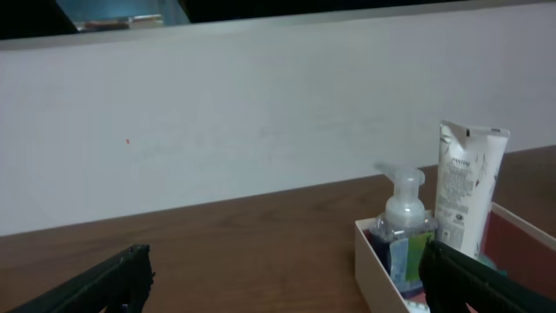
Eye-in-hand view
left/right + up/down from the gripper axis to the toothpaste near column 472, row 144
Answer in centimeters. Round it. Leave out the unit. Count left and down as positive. [-20, 5]
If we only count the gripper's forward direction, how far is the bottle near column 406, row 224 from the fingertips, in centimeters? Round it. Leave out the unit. 18
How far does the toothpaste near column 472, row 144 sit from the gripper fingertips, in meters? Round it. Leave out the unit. 0.29
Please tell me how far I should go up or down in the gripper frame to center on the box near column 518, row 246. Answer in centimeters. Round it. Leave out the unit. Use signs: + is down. 17
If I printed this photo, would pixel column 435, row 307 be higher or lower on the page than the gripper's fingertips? lower
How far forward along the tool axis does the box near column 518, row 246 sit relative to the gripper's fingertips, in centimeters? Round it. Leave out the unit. 19
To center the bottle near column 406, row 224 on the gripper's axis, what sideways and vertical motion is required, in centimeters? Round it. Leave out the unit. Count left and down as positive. [-14, 13]
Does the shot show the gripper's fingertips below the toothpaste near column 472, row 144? yes
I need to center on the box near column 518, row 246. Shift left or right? right
